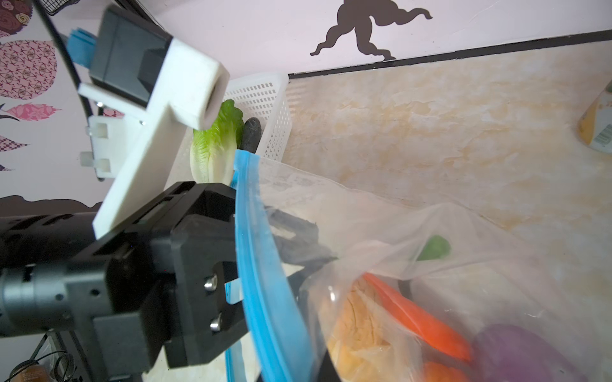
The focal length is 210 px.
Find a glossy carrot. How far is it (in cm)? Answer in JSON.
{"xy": [434, 332], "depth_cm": 20.3}
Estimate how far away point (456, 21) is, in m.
0.372
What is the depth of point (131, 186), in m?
0.092
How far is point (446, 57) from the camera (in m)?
0.397
